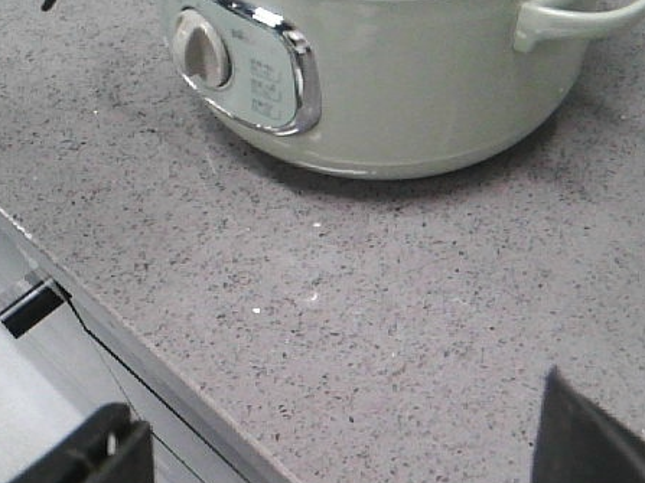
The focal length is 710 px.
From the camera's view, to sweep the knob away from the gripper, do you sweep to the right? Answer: No
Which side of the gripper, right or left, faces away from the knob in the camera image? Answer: Right
